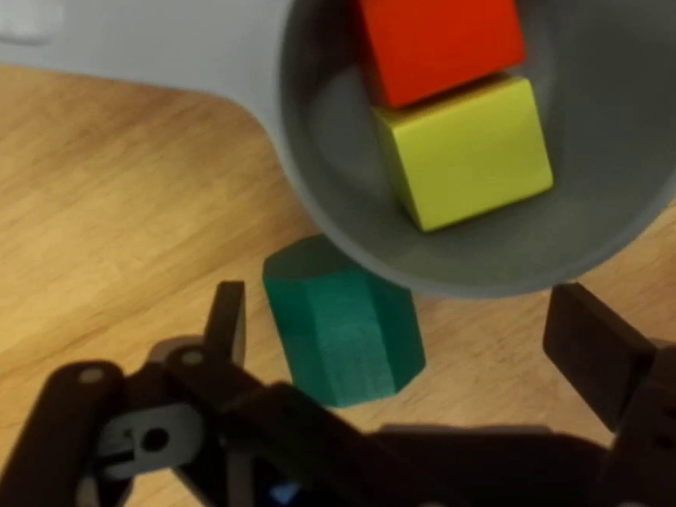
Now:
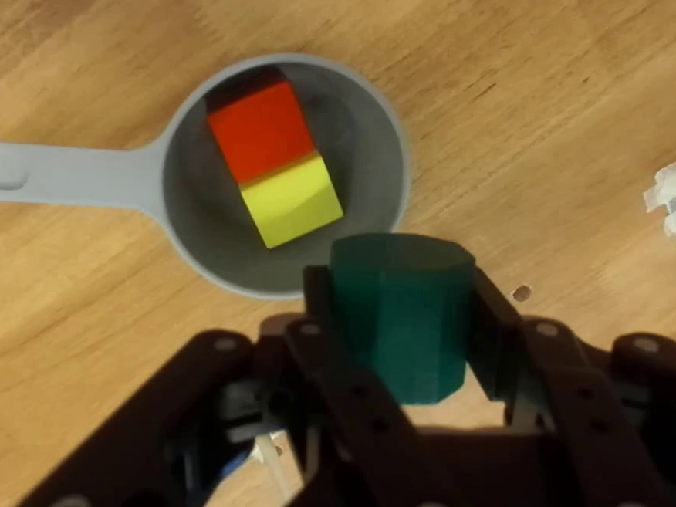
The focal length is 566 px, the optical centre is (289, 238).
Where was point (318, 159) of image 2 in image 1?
[522, 80]
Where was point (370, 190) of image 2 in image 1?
[609, 138]
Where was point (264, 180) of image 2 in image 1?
[429, 106]
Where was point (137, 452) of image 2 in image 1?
on the gripper
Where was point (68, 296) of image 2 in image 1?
[113, 294]
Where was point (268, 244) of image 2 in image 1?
[425, 221]
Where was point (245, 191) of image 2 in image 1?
[395, 121]
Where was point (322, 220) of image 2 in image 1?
[518, 189]
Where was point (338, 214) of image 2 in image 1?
[545, 182]
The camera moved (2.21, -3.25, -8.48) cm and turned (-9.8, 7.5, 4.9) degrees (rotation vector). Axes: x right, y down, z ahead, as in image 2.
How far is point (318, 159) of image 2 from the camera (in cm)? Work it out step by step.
Match in image 1: (522, 80)
Lens distortion: small
Without the rotation = (522, 80) rotated by (9.8, -7.5, -4.9) degrees = (433, -38)
Parallax in y = -38 − 159 = -197 px
Pixels from centre = -38 − 238 = -276 px
Depth = (focal length × move down − pixels from centre × move ahead) / parallax = (566 × (-3.25) − (-276) × (-8.48)) / (-197) = (-1839.5 − 2340.48) / (-197) = -4179.98 / (-197) = 21.2 cm
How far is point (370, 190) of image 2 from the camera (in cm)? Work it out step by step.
Match in image 1: (609, 138)
Lens distortion: small
Without the rotation = (609, 138) rotated by (9.8, -7.5, -4.9) degrees = (517, 20)
Parallax in y = 20 − 190 = -170 px
Pixels from centre = 20 − 238 = -218 px
Depth = (focal length × move down − pixels from centre × move ahead) / parallax = (566 × (-3.25) − (-218) × (-8.48)) / (-170) = (-1839.5 − 1848.64) / (-170) = -3688.14 / (-170) = 21.7 cm
